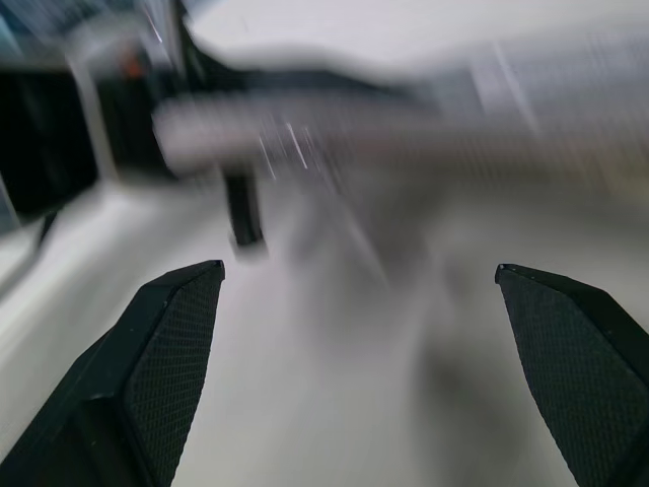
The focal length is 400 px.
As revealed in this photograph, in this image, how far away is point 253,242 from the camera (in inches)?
6.35

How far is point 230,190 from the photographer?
156 mm

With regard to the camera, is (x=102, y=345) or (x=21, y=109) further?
(x=21, y=109)

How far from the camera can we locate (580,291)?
7.5 cm

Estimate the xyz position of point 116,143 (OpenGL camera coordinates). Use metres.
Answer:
(-0.061, 0.030, -0.120)

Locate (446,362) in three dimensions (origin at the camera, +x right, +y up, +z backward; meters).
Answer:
(0.040, -0.037, -0.125)

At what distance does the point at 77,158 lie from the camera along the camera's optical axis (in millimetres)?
124

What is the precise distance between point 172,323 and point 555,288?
7.3 centimetres

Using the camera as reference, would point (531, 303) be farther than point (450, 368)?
No

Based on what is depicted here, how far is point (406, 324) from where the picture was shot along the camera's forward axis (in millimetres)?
141

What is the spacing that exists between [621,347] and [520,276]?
0.030 meters

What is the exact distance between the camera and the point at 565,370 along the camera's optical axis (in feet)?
0.243

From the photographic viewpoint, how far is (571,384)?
7.2 centimetres

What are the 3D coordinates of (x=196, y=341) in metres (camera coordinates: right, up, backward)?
(-0.025, -0.020, -0.082)

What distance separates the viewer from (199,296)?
0.085 metres

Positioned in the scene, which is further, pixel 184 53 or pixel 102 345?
pixel 184 53

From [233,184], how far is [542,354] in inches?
4.61

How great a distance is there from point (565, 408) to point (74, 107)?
149 millimetres

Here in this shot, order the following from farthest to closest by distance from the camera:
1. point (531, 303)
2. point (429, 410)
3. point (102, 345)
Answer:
point (429, 410) → point (531, 303) → point (102, 345)

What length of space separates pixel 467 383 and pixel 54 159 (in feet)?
0.454

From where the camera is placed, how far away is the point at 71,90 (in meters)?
0.121

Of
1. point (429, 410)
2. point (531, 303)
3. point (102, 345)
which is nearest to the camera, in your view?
point (102, 345)
